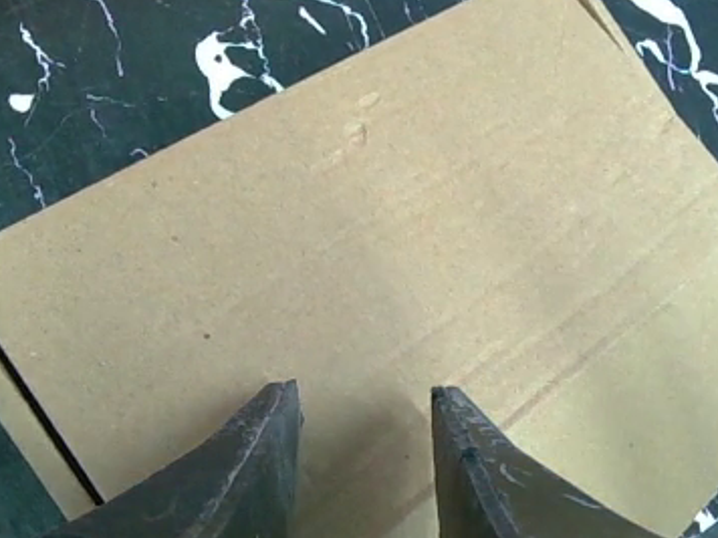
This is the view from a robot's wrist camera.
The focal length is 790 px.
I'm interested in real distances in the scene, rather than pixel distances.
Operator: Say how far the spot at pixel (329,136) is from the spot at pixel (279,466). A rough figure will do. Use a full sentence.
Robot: The actual distance between the spot at pixel (329,136) and the spot at pixel (279,466) is close to 9 centimetres.
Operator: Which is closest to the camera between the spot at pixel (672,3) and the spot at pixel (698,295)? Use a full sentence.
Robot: Checking the spot at pixel (672,3) against the spot at pixel (698,295), the one with less depth is the spot at pixel (698,295).
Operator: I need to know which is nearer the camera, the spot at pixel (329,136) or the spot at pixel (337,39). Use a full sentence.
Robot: Comparing the spot at pixel (329,136) with the spot at pixel (337,39), the nearer to the camera is the spot at pixel (329,136).
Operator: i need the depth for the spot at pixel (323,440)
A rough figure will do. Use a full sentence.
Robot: In camera coordinates, the spot at pixel (323,440) has a depth of 16 centimetres.
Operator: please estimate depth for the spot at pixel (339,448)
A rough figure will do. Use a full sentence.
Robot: The camera's distance to the spot at pixel (339,448) comes out to 16 centimetres.
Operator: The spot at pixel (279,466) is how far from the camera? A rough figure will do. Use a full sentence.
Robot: The spot at pixel (279,466) sits 10 centimetres from the camera.
